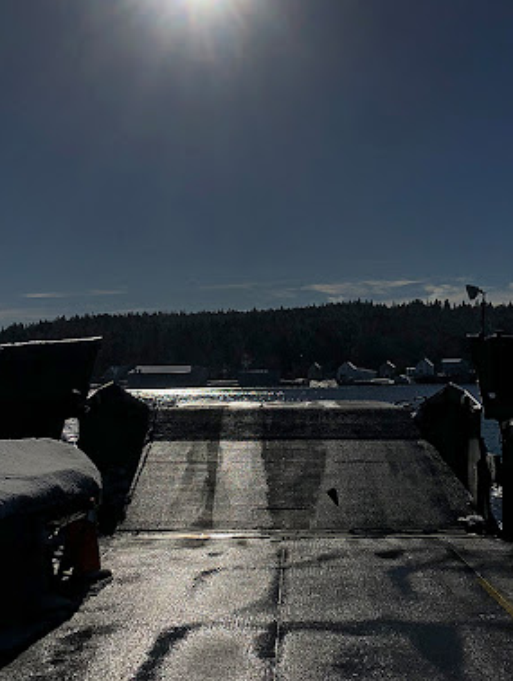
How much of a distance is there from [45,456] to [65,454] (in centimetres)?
64

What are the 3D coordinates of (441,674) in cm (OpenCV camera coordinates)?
(198, 360, 751)

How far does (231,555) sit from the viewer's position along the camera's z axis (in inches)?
561

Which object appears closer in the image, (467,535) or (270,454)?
(467,535)

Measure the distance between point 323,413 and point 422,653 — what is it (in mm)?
19226

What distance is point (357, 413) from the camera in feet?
89.4

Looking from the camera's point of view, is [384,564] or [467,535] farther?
[467,535]

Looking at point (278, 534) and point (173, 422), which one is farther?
point (173, 422)

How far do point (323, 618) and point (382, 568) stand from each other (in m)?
3.22

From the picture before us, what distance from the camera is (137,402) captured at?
25.8 m

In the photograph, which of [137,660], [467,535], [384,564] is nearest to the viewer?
[137,660]

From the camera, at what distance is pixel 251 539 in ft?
53.5

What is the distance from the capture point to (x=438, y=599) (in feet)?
34.3

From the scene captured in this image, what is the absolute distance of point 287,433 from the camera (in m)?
25.6

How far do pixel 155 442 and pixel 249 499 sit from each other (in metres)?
5.81

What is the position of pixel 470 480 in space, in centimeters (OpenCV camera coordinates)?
(622, 409, 2066)

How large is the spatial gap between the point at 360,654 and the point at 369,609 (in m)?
1.87

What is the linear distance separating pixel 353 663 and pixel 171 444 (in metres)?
17.2

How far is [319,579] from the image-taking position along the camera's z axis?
11.9 m

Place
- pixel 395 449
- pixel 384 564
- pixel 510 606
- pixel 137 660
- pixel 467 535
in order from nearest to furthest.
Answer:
pixel 137 660 < pixel 510 606 < pixel 384 564 < pixel 467 535 < pixel 395 449

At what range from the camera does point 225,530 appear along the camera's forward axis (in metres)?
17.9

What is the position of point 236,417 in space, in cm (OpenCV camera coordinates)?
(-70, 287, 2683)

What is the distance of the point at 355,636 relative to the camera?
8.83 meters
